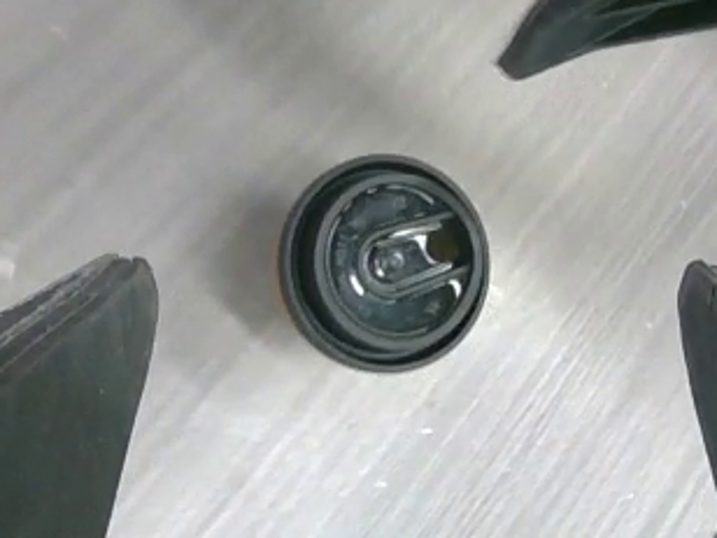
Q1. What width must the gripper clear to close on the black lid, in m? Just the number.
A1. 0.083

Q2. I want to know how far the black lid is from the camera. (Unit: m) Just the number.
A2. 0.362

